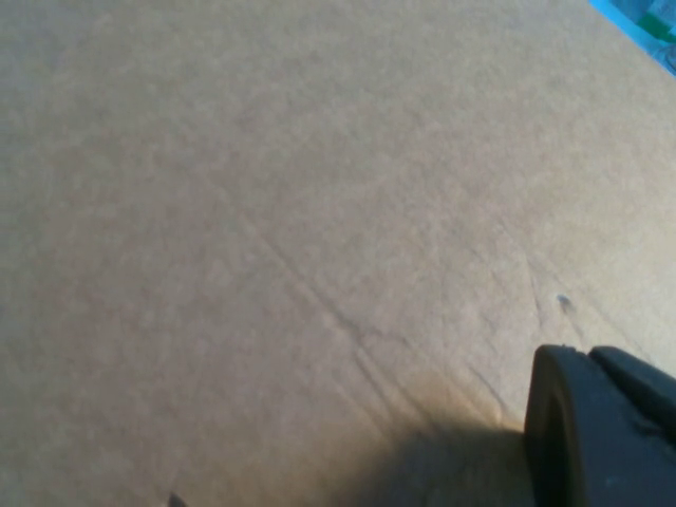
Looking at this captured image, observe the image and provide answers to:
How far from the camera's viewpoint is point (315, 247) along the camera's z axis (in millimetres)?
129

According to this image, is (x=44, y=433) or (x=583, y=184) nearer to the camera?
(x=44, y=433)

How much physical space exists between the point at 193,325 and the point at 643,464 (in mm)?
70

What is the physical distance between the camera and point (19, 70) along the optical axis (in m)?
0.128

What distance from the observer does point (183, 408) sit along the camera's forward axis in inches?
3.93

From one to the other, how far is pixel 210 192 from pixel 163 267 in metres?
0.021

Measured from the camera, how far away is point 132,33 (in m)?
0.147

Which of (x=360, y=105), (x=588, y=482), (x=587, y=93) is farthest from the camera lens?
(x=587, y=93)

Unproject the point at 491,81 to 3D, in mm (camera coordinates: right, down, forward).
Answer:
(46, -54, 196)

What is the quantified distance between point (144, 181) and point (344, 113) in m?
0.057

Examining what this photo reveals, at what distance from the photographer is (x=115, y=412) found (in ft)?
0.314

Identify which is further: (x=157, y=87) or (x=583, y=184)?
(x=583, y=184)

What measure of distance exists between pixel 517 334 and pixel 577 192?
2.35 inches

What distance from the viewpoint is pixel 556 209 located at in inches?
6.64

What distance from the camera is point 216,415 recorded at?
3.98 inches

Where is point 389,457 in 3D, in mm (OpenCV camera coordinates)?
(8, 33, 108)

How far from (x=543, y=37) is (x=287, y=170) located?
0.136m

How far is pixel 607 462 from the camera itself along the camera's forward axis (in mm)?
81

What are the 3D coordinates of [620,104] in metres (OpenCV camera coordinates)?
(0.095, -0.053, 0.220)

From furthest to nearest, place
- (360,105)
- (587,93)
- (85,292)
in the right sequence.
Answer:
(587,93) > (360,105) > (85,292)

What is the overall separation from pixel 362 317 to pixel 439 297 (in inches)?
0.79

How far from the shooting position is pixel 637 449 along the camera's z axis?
84 millimetres

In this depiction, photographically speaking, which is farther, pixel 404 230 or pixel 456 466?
pixel 404 230
